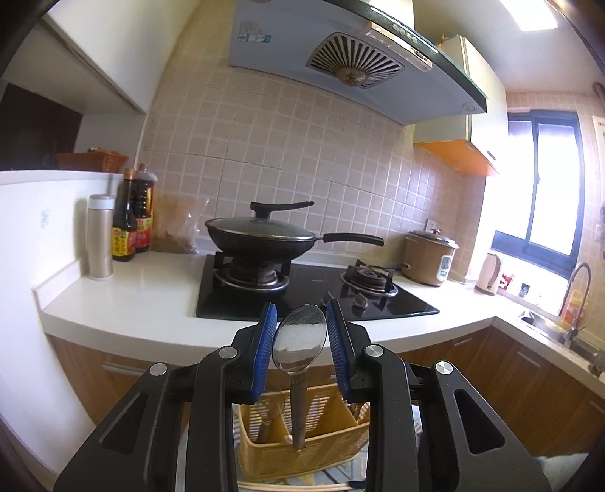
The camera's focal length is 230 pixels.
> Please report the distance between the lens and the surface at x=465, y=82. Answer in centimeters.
46.4
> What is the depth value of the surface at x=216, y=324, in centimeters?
39.9
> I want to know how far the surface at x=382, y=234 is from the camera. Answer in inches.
44.0
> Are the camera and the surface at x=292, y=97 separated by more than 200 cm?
No.
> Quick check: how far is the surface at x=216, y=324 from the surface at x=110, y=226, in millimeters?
351
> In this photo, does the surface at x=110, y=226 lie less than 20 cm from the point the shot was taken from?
No.
